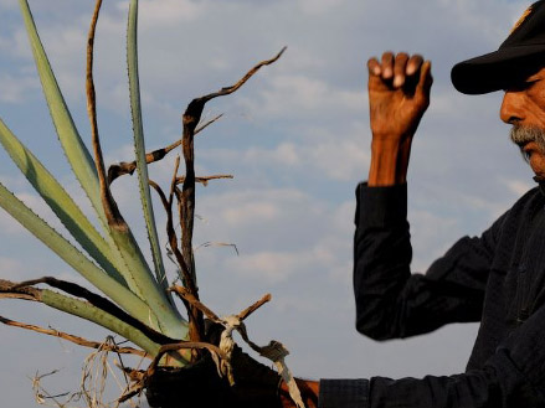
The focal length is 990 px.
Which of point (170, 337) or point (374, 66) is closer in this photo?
point (170, 337)

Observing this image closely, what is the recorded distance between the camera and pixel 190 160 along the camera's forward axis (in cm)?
261

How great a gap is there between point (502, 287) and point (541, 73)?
591 millimetres

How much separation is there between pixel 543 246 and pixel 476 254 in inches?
22.8

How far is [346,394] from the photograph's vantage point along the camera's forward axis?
215 centimetres

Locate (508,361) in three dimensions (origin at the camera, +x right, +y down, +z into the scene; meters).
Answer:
(0.51, 0.34, 2.11)

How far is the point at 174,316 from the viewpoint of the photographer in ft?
8.44

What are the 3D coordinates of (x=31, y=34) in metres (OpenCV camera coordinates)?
(-0.71, -0.50, 2.94)

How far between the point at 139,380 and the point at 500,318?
97cm

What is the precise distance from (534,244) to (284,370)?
2.57ft

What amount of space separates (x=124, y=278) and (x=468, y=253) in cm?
110

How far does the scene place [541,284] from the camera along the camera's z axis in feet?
7.97

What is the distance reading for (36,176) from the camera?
2.80 m

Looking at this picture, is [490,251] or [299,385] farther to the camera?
[490,251]

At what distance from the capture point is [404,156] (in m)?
2.94

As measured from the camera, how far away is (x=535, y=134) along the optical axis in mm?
2598

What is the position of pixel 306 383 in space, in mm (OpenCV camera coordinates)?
(75, 402, 2209)

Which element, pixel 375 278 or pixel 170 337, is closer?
pixel 170 337

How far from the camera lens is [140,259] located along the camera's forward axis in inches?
104

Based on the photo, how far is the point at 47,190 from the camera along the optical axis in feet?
9.21

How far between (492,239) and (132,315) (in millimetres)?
1206
